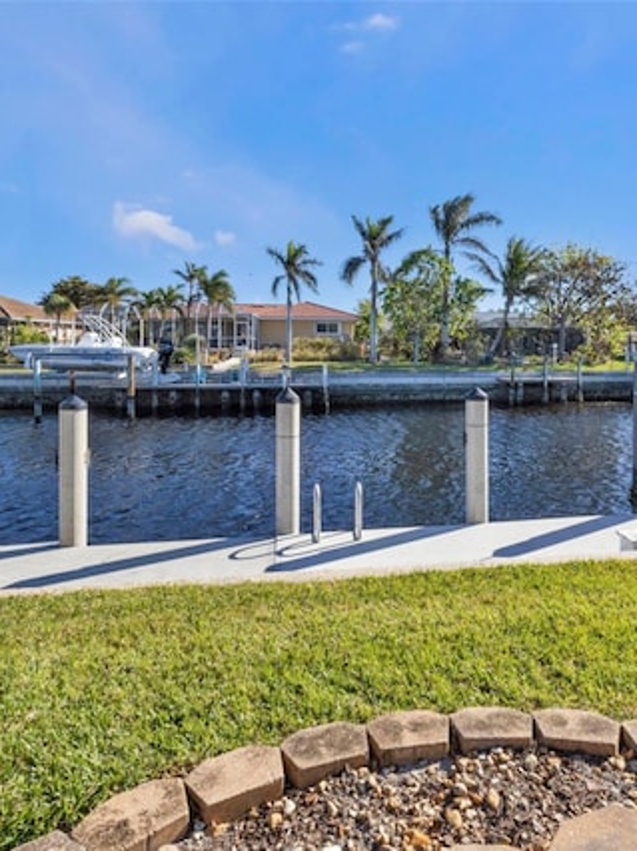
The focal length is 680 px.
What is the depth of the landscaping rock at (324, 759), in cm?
281.4
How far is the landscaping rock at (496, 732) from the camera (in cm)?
297.9
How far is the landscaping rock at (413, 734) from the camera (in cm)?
289.6
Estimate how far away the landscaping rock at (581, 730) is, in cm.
294.7
